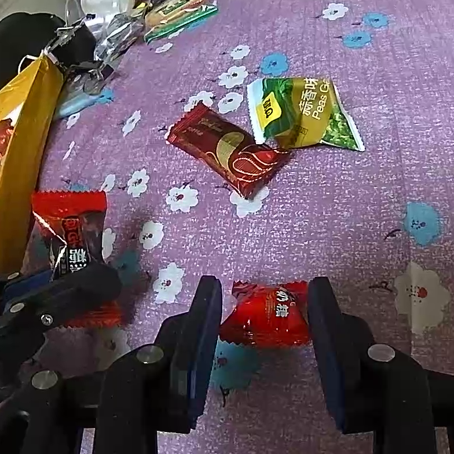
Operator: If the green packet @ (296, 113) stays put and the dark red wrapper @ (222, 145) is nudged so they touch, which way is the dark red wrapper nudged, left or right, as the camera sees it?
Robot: Right
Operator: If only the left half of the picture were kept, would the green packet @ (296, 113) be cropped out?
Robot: Yes
